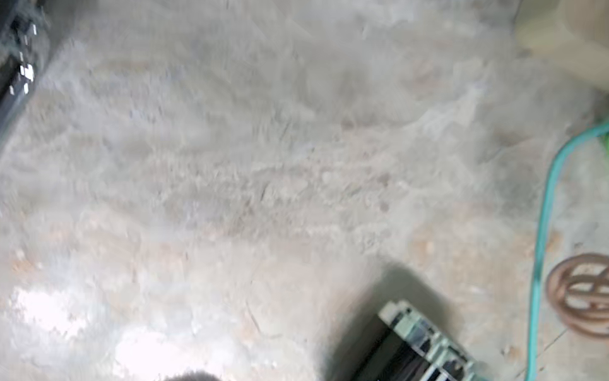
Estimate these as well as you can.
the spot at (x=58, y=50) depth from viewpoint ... 189 mm.
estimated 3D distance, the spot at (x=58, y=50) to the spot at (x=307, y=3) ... 128 mm.
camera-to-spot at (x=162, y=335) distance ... 214 mm.
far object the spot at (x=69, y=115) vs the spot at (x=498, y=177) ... The spot at (x=498, y=177).
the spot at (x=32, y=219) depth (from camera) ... 195 mm.
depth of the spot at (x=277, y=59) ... 217 mm.
